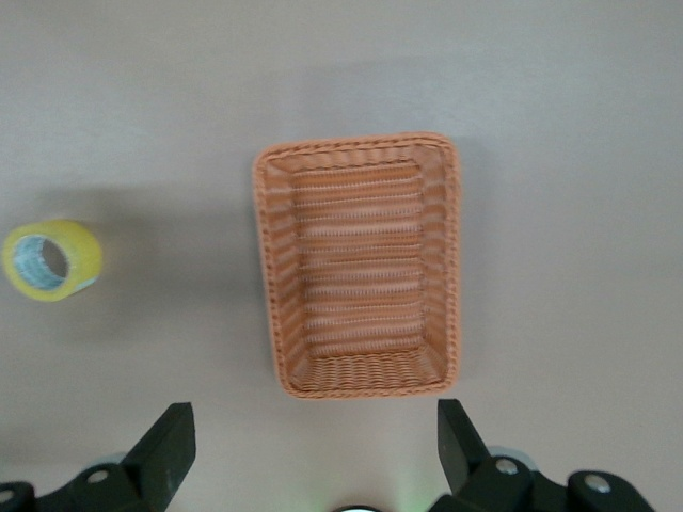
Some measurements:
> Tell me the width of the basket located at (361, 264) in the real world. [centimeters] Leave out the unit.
24.3
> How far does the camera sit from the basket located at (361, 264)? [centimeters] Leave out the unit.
57.2
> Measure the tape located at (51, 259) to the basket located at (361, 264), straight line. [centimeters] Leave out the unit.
46.0
